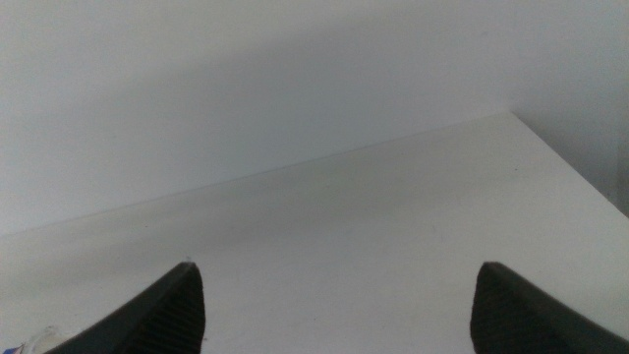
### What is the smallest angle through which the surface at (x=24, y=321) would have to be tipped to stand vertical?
About 90 degrees

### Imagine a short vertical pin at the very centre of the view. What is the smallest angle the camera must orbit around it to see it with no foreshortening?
About 26 degrees

